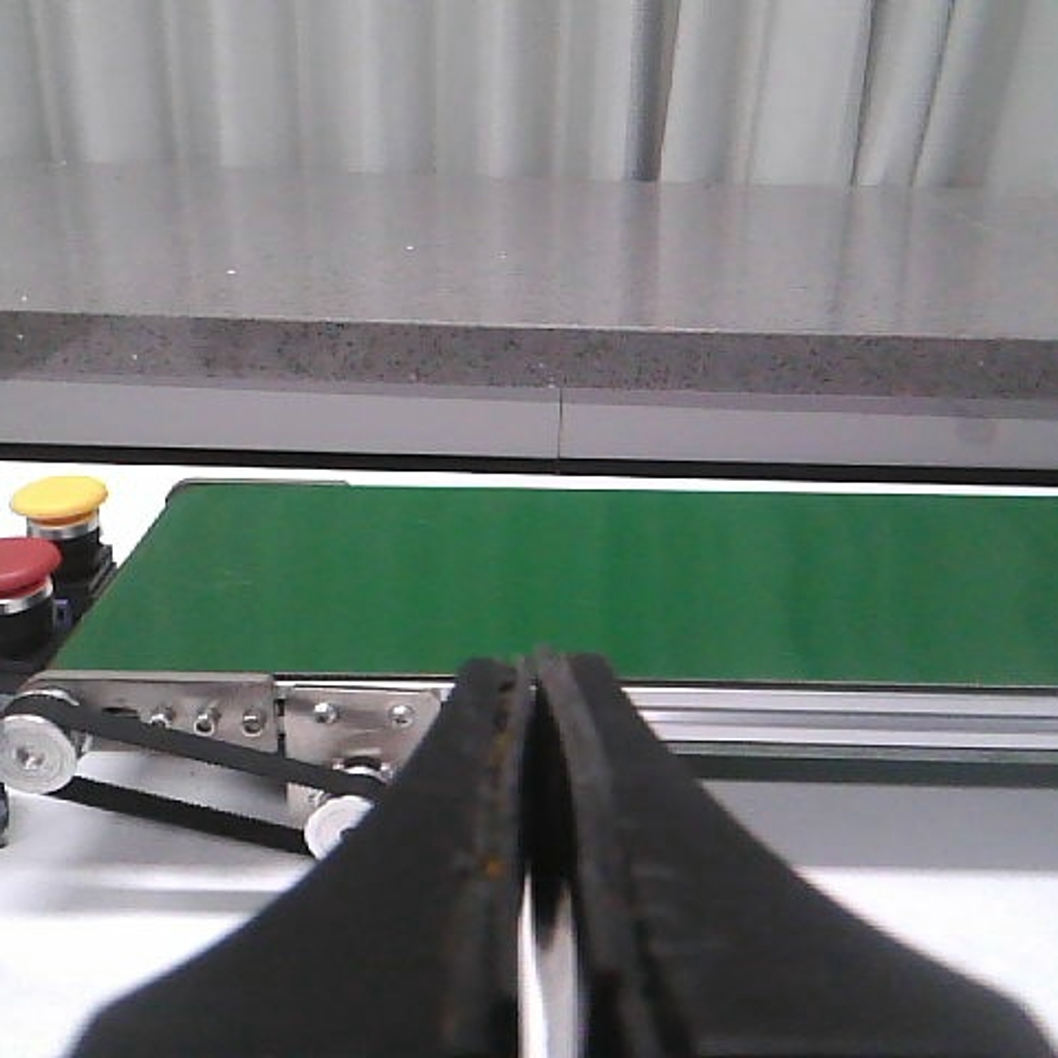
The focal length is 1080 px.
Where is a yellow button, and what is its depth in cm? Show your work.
Position in the image: (51, 501)
Edge pixels: (12, 500), (104, 500)
Size in the image = 104 - 12 = 92 px
True size ~ 3.7 cm
Depth = focal length * true size / size in the image = 1080 * 3.7 / 92 = 43.4 cm
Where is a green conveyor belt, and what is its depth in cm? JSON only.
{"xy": [263, 578], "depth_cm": 40.2}
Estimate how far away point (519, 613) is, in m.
0.383
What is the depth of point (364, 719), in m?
0.345
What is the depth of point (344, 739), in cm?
34.7
